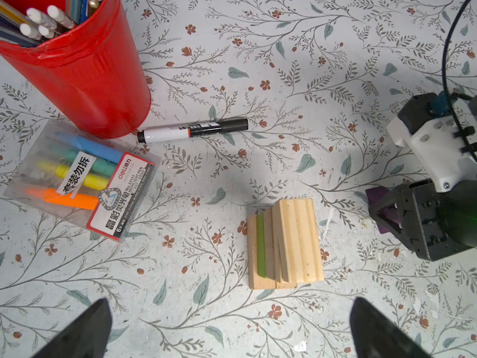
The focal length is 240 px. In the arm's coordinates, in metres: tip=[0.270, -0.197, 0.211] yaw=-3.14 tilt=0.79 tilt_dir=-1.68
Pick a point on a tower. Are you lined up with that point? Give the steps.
Tower: pixel (286, 241)
Where the gripper would land, going straight down: (208, 279)
Offset right in the image ≈ 0.056 m
Offset up in the image ≈ 0.032 m
Image right, in the arm's axes = (cos(yaw), sin(yaw)) = (cos(-3.14), sin(-3.14)) = (-1.000, -0.002)
Image up, in the arm's axes = (-sin(yaw), cos(yaw)) = (0.002, -1.000)
Move = offset right × image right + offset up × image up = 0.056 × (-1.000, -0.002) + 0.032 × (0.002, -1.000) = (-0.056, -0.032) m
New position = tip + move = (0.270, -0.197) + (-0.056, -0.032) = (0.214, -0.229) m
Length of the move = √((-0.056)² + (-0.032)²) = 0.064 m
Lined up (within 0.02 m)? 0.064 ≥ 0.02, so no
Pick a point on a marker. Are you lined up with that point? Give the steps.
Marker: pixel (190, 130)
Where the gripper would land, going straight down: (208, 279)
Offset right in the image ≈ -0.028 m
Offset up in the image ≈ 0.170 m
Image right, in the arm's axes = (cos(yaw), sin(yaw)) = (cos(-3.14), sin(-3.14)) = (-1.000, -0.002)
Image up, in the arm's axes = (-sin(yaw), cos(yaw)) = (0.002, -1.000)
Move = offset right × image right + offset up × image up = -0.028 × (-1.000, -0.002) + 0.170 × (0.002, -1.000) = (0.028, -0.170) m
New position = tip + move = (0.270, -0.197) + (0.028, -0.170) = (0.298, -0.367) m
Length of the move = √(0.028² + (-0.170)²) = 0.172 m
Lined up (within 0.02 m)? 0.172 ≥ 0.02, so no
